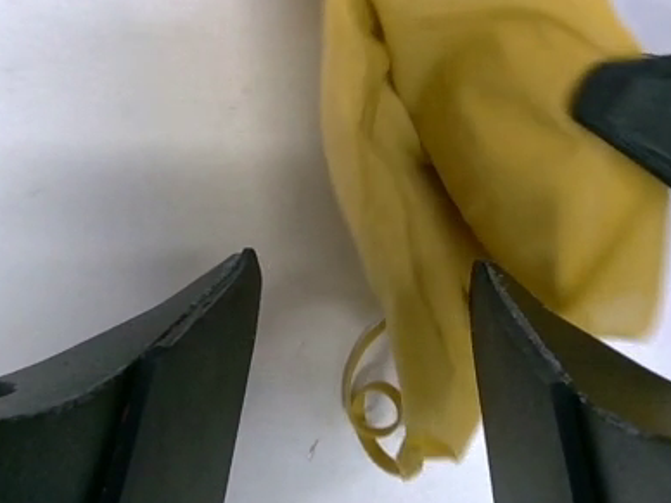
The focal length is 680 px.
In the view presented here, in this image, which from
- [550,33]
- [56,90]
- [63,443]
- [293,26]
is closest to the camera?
[63,443]

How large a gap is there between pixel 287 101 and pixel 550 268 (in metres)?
0.100

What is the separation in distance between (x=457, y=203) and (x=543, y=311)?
0.207ft

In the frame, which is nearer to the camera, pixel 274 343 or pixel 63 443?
pixel 63 443

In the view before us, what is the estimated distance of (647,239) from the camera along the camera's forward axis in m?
0.149

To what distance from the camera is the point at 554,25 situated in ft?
0.466

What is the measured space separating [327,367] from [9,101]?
126 mm

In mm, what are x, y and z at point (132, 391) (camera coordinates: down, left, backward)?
(16, 24, -84)

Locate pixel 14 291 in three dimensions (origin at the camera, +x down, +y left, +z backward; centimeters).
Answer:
(1.0, 8.1, -17.9)

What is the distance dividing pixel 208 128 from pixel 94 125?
3.1 centimetres

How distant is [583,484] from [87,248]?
15.3 centimetres

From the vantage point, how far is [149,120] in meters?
0.188

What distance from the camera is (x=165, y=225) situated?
0.196m

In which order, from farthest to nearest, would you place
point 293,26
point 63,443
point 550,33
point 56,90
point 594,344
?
point 293,26, point 56,90, point 550,33, point 594,344, point 63,443

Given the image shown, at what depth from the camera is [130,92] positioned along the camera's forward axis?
7.27 inches

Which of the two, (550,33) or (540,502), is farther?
(550,33)

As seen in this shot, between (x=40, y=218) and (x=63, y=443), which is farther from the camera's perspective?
(x=40, y=218)

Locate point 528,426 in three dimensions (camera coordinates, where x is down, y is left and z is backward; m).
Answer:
(0.023, -0.026, -0.090)

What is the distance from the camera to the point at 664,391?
7.8 centimetres

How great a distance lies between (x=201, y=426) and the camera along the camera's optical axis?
11.3 centimetres

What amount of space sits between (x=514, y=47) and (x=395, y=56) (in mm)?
30

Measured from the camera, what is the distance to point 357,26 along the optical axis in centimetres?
15.9

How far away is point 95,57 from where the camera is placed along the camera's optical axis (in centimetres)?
17.8
